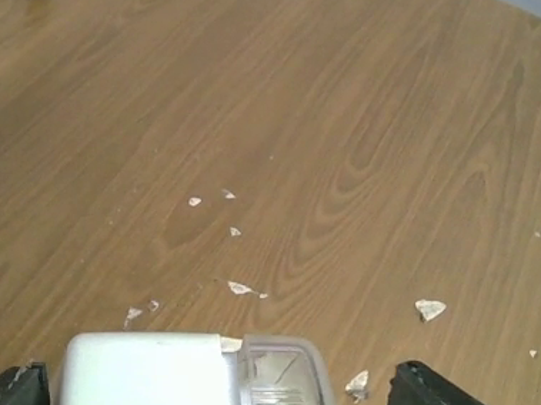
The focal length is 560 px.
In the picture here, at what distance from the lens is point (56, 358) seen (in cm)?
26.9

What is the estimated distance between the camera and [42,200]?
0.317m

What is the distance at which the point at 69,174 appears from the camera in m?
0.331

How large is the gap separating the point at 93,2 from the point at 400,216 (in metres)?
0.281

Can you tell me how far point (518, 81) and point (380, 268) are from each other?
22.5 centimetres

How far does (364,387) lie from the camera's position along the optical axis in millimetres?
295

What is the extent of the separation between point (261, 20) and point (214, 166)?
0.155 meters

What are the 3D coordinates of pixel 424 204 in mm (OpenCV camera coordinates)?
(98, 1, 372)

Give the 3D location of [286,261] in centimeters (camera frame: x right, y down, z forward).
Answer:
(0.8, 3.4, 32.7)

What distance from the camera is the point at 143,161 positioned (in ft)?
1.140

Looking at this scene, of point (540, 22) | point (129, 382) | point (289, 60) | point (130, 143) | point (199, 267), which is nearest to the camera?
point (129, 382)

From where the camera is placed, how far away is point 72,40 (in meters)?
0.396

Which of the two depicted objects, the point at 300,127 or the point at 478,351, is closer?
the point at 478,351

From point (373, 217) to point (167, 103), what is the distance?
0.156m

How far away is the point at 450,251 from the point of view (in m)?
0.355

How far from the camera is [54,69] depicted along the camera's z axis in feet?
1.237

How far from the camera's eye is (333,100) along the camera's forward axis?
411mm

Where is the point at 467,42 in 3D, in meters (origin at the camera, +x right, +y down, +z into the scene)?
(0.162, -0.133, 0.481)

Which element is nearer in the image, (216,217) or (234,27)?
(216,217)

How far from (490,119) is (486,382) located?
20.5 centimetres

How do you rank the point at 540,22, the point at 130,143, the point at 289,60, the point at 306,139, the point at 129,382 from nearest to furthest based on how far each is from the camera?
the point at 129,382 < the point at 130,143 < the point at 306,139 < the point at 289,60 < the point at 540,22

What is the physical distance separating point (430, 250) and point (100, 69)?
0.251m

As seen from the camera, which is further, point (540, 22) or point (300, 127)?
point (540, 22)
